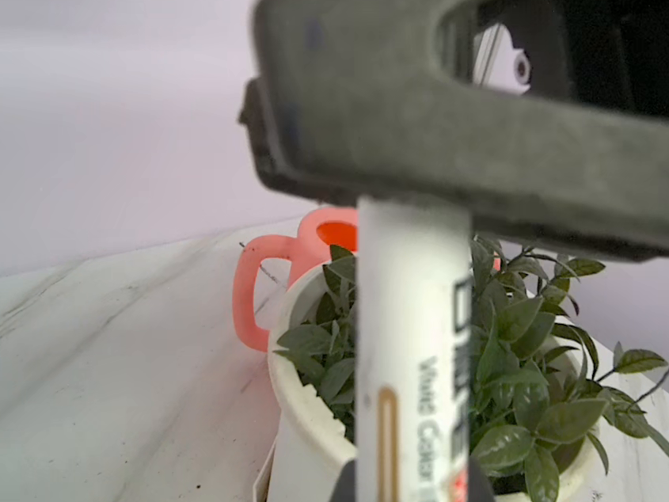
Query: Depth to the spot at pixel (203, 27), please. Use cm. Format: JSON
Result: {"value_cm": 45.3}
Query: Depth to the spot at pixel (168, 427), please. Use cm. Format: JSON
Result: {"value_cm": 38.7}
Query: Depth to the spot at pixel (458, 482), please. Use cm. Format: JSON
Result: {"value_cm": 6.1}
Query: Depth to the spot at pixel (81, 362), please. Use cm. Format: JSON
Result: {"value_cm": 41.6}
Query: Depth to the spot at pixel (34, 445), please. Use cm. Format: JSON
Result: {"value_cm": 36.0}
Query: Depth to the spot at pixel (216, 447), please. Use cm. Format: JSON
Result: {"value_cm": 38.1}
